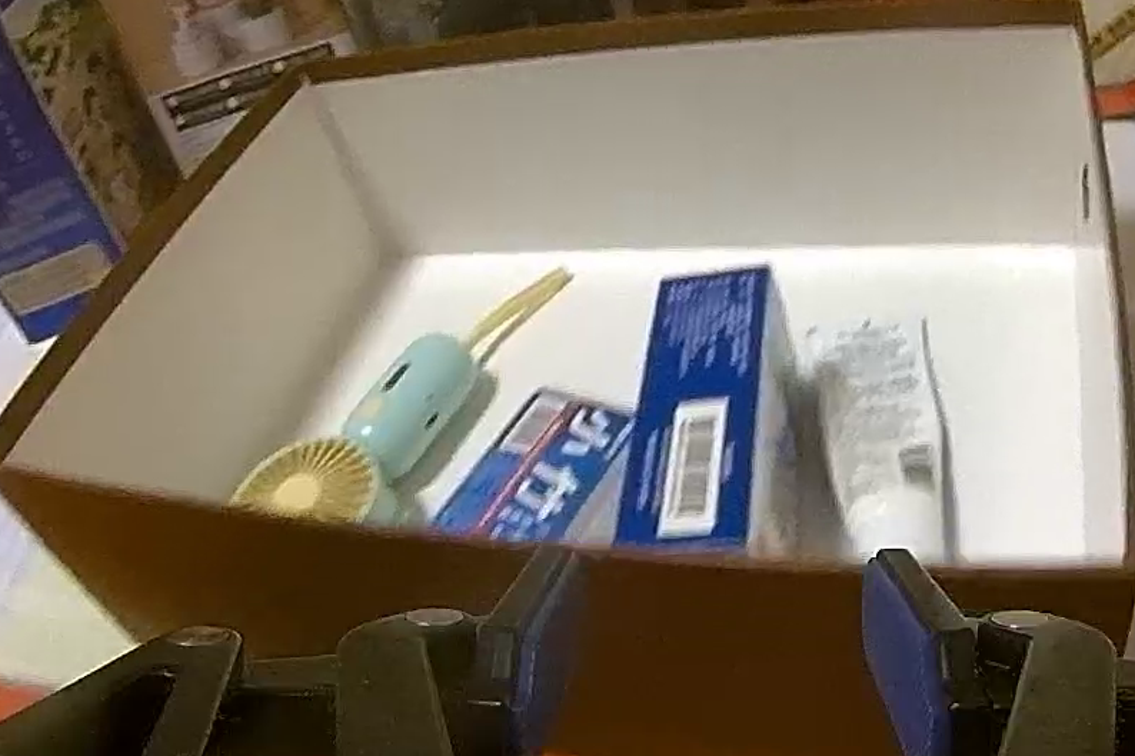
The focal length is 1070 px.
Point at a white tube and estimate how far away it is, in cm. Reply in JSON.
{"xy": [871, 369], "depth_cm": 39.6}
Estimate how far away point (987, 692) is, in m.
0.093
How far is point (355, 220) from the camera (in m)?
0.501
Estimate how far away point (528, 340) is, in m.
0.460
